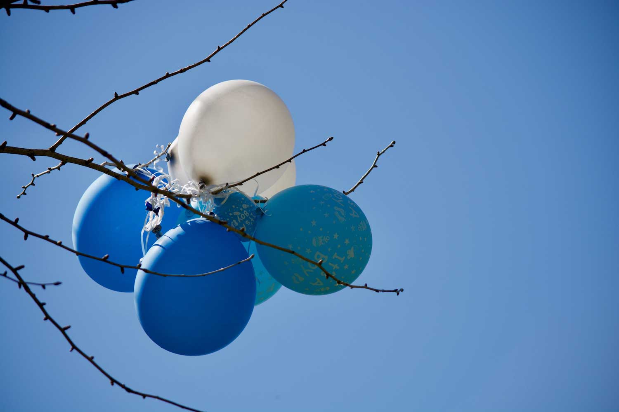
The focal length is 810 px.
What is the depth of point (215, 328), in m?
1.652
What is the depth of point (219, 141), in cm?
172.0
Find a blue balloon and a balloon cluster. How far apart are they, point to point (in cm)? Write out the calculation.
Blue balloon: at (198, 296), depth ~ 163.0 cm
Balloon cluster: at (206, 246), depth ~ 167.7 cm
Gap across the image ~ 10.1 cm
Depth gap = 167.7 - 163.0 = 4.7 cm
Distance = sqrt(gap across the image**2 + depth gap**2) = sqrt(10.1**2 + 4.7**2) = 11.1 cm
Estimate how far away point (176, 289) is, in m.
1.628
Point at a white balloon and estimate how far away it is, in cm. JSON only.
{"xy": [236, 134], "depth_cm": 172.7}
